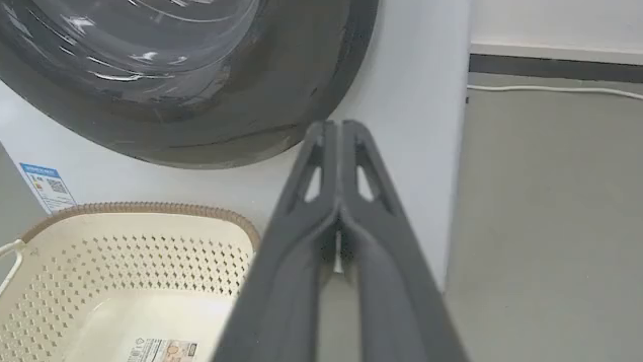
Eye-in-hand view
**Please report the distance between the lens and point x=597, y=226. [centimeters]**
about 72.0cm

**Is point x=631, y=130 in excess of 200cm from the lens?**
no

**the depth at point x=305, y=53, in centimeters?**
about 38.2cm

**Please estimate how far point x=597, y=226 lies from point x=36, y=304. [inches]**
about 29.6in

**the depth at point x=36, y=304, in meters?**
about 0.621m

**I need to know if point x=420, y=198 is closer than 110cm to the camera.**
yes

